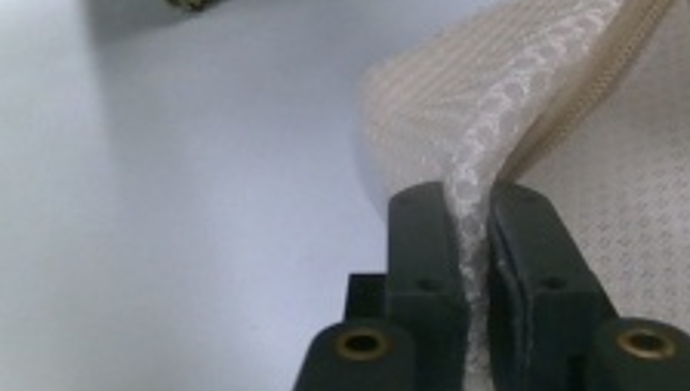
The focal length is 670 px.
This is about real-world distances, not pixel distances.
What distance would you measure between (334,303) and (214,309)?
31 millimetres

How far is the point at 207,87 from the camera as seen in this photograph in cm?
21.2

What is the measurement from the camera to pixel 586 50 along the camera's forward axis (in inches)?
4.78

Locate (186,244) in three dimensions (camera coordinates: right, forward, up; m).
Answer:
(-0.040, 0.176, -0.013)

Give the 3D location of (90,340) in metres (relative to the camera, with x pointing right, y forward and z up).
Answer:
(-0.061, 0.169, -0.035)

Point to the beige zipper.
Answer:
(617,60)

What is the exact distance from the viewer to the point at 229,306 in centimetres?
15.9

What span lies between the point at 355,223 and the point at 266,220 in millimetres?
25

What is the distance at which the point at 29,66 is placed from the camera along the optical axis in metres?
0.259

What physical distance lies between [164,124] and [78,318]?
6.3cm

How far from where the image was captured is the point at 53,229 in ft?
0.652

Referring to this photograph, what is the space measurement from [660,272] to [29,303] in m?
0.157

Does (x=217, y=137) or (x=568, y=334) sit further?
(x=217, y=137)

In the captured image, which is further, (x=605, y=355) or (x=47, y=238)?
(x=47, y=238)

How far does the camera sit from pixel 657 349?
0.218 feet

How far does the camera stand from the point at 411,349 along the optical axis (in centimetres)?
6.9

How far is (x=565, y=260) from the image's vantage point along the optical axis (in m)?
0.079
